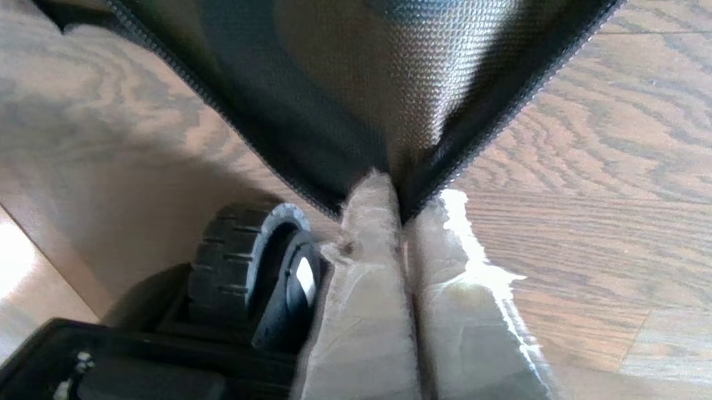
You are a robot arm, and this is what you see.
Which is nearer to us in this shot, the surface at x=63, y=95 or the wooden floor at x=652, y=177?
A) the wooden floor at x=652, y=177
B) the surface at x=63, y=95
A)

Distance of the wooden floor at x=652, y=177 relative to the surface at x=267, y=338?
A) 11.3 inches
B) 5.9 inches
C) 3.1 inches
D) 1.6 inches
A)

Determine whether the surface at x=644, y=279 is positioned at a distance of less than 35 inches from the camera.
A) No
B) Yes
B)

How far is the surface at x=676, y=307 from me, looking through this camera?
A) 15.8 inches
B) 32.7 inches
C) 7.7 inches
A)

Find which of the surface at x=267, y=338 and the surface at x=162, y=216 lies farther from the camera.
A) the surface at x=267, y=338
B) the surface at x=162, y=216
B)

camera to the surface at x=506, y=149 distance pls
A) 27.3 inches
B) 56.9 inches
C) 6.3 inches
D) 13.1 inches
D)

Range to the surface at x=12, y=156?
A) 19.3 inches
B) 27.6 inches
A)

